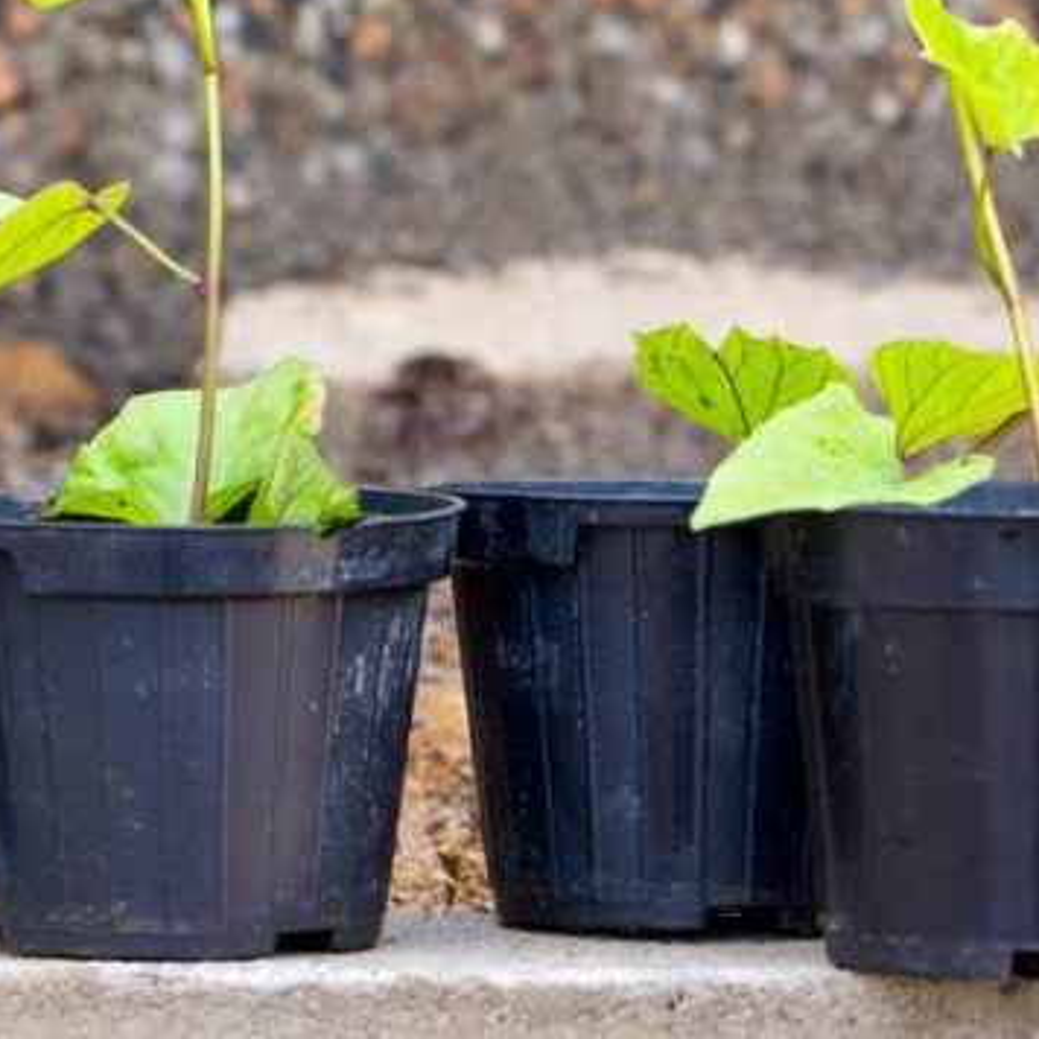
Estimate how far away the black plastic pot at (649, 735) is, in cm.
216.6
